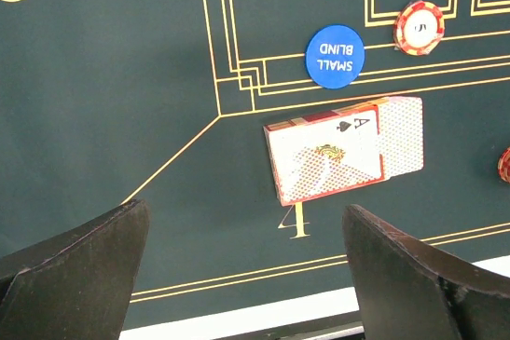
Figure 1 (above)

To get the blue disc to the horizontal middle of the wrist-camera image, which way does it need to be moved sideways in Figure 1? left
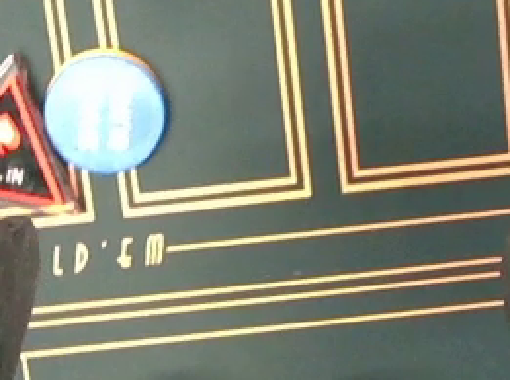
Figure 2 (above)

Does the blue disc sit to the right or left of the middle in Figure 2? left
